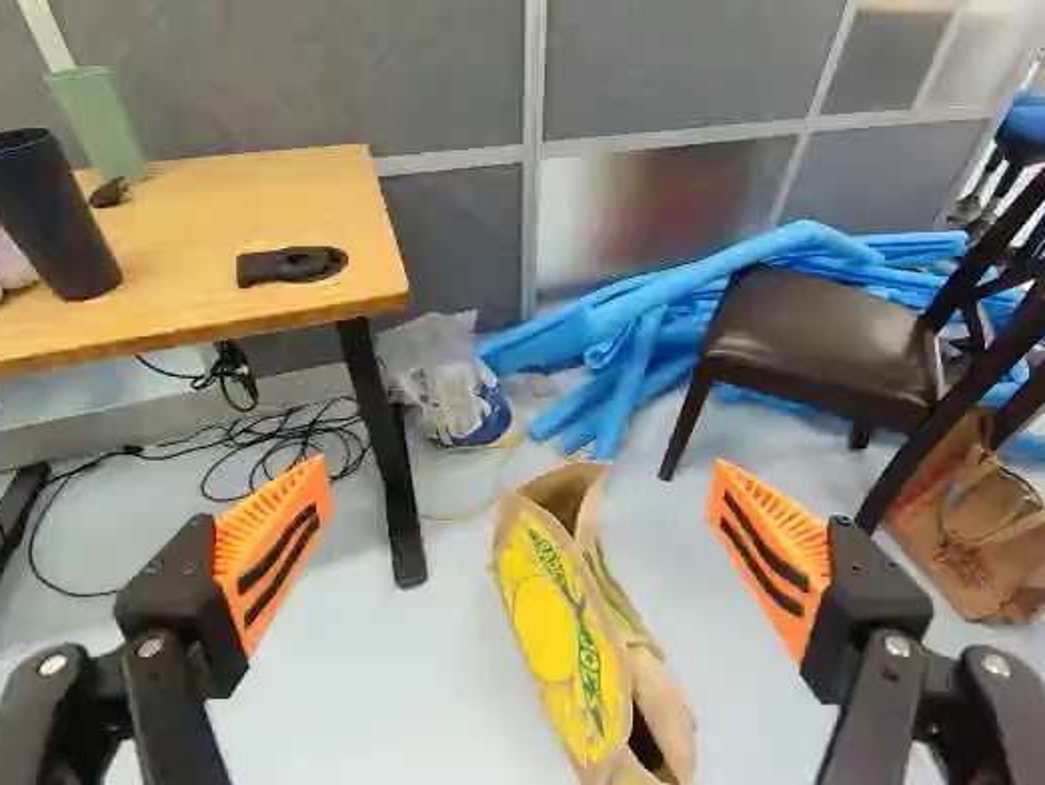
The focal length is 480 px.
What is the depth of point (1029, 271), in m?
0.795
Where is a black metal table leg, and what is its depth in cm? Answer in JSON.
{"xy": [383, 421], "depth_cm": 91.3}
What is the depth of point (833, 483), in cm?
122.2
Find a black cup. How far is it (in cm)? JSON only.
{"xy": [17, 171], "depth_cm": 44.5}
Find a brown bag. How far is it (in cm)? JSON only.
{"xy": [969, 521], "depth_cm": 95.5}
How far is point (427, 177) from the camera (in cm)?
110.3
